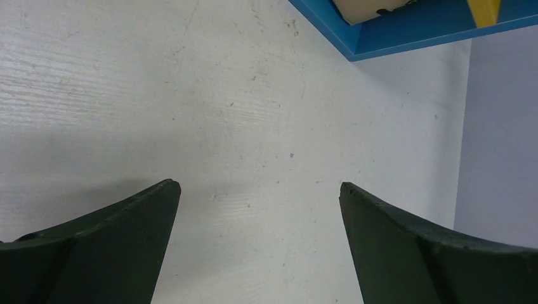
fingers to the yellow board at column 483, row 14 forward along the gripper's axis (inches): 5.7
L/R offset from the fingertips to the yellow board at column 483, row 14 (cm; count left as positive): -17.5
